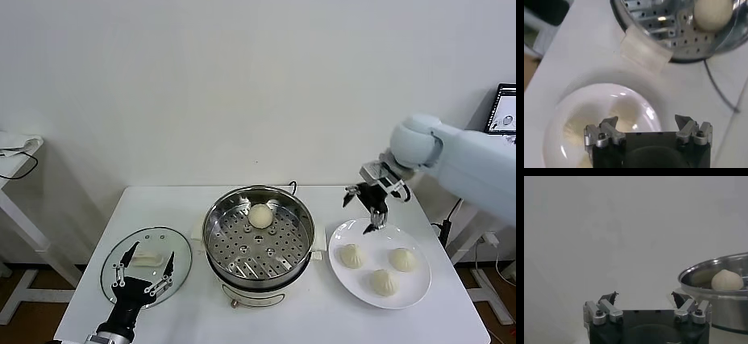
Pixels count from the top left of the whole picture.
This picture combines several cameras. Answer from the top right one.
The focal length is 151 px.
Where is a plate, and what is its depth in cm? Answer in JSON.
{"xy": [573, 114], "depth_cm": 40.4}
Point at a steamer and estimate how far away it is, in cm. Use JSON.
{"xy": [679, 41], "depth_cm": 31.1}
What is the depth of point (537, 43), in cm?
86.2
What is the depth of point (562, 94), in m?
0.41
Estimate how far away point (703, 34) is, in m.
0.32
